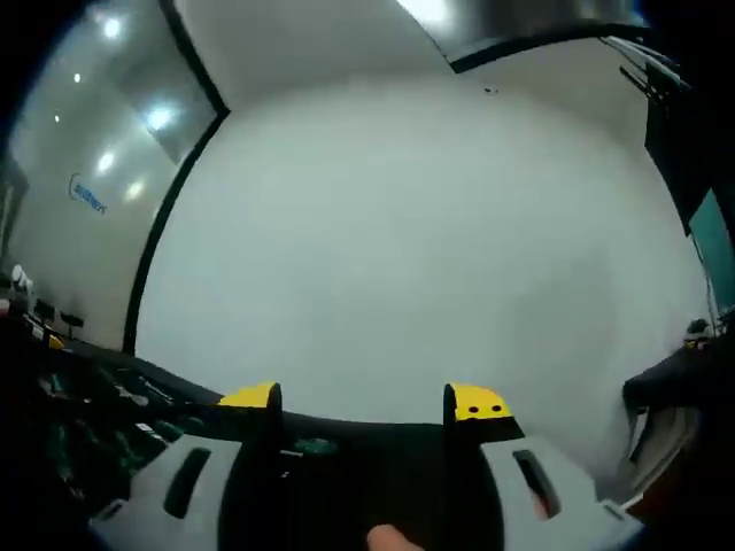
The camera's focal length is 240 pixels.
Along the viewing direction, how far away is the white wall @ (x=402, y=230)? -> Approximately 0.69 meters
How far away from the viewer does the dark bench @ (x=172, y=396) sit? -> Approximately 0.31 meters
Need the closer of the point at (x=155, y=297) and the point at (x=332, y=72) to the camera. -> The point at (x=155, y=297)
need distance the dark bench @ (x=172, y=396) to the white wall @ (x=402, y=230) -> Approximately 0.70 meters
Could you estimate how far the point at (x=247, y=238) is from the camera? -> Approximately 0.77 meters
